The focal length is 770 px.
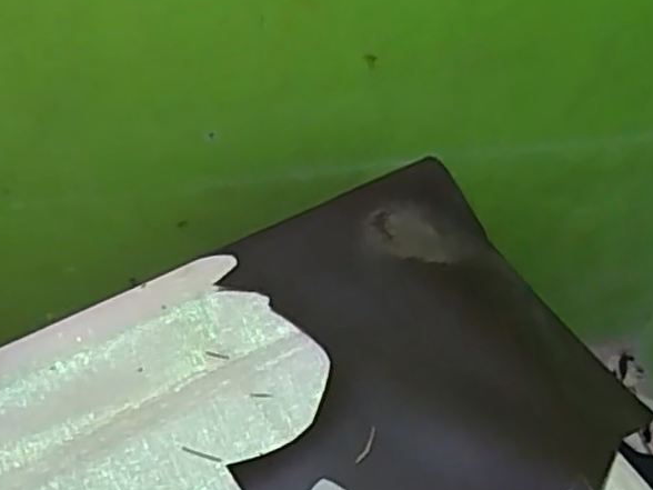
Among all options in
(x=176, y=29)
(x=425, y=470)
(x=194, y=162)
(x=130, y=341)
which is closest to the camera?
(x=425, y=470)

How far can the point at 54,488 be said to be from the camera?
29.22 inches

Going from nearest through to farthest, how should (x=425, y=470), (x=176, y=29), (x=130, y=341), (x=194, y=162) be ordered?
(x=425, y=470) < (x=130, y=341) < (x=176, y=29) < (x=194, y=162)

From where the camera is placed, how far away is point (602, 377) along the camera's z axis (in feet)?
2.84

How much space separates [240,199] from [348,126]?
0.20m

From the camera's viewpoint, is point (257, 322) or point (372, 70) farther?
point (372, 70)

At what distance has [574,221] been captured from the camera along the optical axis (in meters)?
1.31

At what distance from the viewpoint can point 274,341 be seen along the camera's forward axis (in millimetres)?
847

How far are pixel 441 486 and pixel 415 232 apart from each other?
12.07 inches

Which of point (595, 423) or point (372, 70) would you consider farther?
point (372, 70)

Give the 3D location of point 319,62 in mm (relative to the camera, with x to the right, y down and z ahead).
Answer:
(-12, -236, 1022)

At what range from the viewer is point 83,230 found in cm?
119.3

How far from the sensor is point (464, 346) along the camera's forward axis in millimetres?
814

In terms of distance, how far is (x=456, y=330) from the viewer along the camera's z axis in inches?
32.52

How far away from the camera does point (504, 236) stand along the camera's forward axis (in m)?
1.33

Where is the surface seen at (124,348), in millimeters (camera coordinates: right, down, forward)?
(-226, 116, 841)

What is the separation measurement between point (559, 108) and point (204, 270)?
55.1 centimetres

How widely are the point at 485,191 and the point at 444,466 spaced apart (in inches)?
22.99

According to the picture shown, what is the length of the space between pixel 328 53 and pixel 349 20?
0.06m

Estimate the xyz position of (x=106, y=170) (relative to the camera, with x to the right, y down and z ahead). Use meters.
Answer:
(-0.323, -0.107, 1.112)

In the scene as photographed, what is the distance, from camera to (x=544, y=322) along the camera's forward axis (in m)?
0.89

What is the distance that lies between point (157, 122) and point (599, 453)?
0.69 metres
